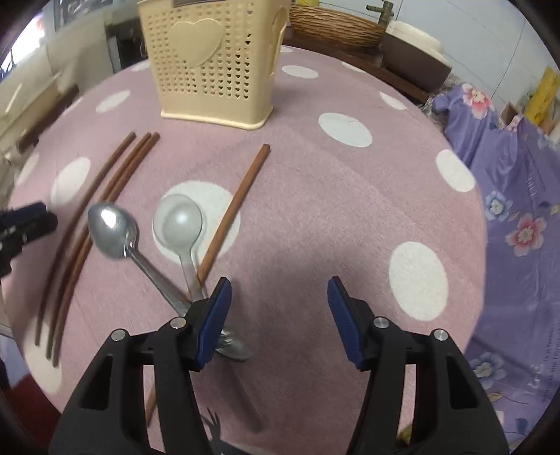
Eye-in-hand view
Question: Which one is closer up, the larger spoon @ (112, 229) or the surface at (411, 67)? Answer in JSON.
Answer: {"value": "larger spoon @ (112, 229)"}

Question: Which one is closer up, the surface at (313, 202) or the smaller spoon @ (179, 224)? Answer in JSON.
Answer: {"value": "smaller spoon @ (179, 224)"}

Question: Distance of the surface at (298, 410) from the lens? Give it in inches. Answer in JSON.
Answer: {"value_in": 3.7}

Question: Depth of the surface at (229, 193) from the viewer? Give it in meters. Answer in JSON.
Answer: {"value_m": 0.167}

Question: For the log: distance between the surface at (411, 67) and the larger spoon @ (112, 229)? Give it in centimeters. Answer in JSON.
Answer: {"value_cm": 74.3}

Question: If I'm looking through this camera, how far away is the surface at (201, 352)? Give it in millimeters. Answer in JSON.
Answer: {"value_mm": 63}

